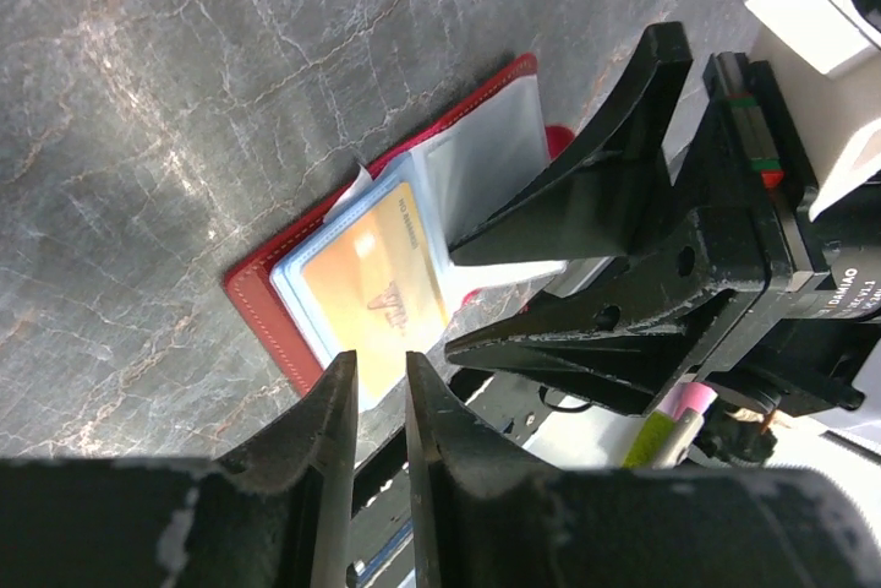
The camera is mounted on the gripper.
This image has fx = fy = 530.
The gold VIP card @ 370,276 — how far ahead of the fingertips along the approach axis, in millimeters? A rough figure will do.
=> 56
left/right distance from the fingertips to the gold VIP card @ 370,276
In millimeters, please. A rough figure will do. Positive means right.
=> -5
